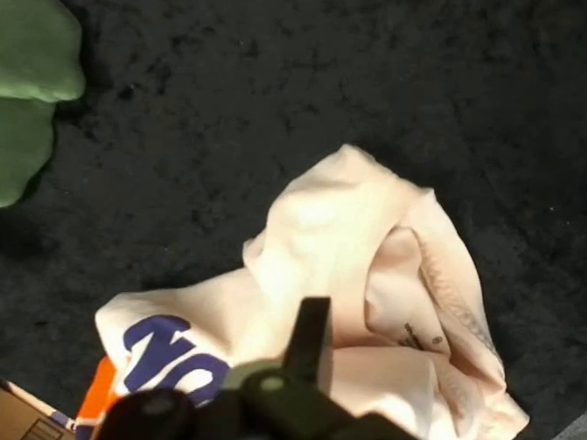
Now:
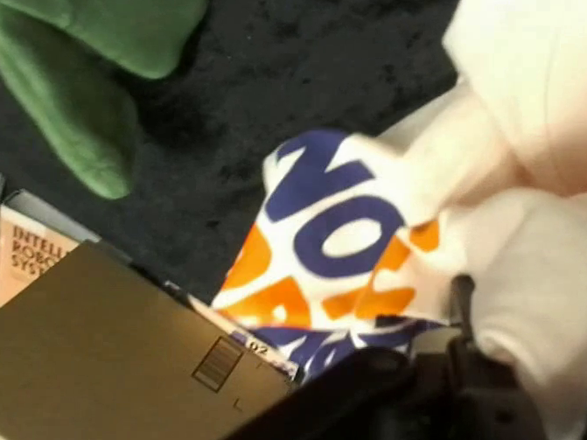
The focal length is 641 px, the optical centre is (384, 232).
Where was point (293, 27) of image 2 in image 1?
[121, 174]
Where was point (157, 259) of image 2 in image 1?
out of view
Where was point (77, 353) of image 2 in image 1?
out of view
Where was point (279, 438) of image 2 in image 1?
on the gripper
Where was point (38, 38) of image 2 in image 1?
out of view
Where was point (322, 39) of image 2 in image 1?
[144, 186]
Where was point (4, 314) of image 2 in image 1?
out of view
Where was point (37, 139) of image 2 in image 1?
out of view
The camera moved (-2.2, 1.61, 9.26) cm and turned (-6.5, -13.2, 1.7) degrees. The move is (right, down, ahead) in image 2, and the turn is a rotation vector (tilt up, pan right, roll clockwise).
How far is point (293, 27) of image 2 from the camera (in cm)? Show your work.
Same point in image 1: (121, 174)
Lens distortion: small
Corrected for the turn = (121, 174) rotated by (6.5, 13.2, -1.7) degrees = (276, 111)
Shift in y = 111 - 27 = 84 px
Pixels from centre = 111 - 232 = -121 px
Depth = (focal length * move down - pixels from centre * move ahead) / shift = (641 * 1.61 - (-121) * 9.26) / 84 = (1032.01 - (-1120.46)) / 84 = 2152.47 / 84 = 25.6 cm
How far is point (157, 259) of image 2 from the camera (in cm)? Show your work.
Same point in image 1: out of view, so can't triangulate
Depth by eye: about 33.8 cm
